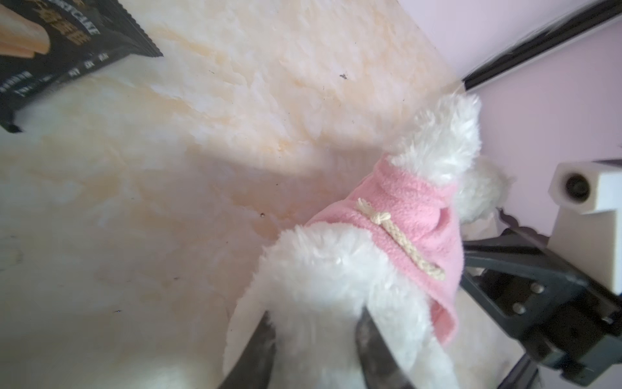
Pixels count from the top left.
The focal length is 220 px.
Someone meant to say 'the right one' of the pink hoodie at pixel [418, 204] and the black snack packet at pixel [61, 38], as the camera sees them, but said 'the left one' by mistake. Which did they intend, the black snack packet at pixel [61, 38] or the pink hoodie at pixel [418, 204]?
the pink hoodie
In this frame rotated by 180 degrees, is the pink hoodie at pixel [418, 204] to the left or right of the black snack packet at pixel [61, 38]?
left
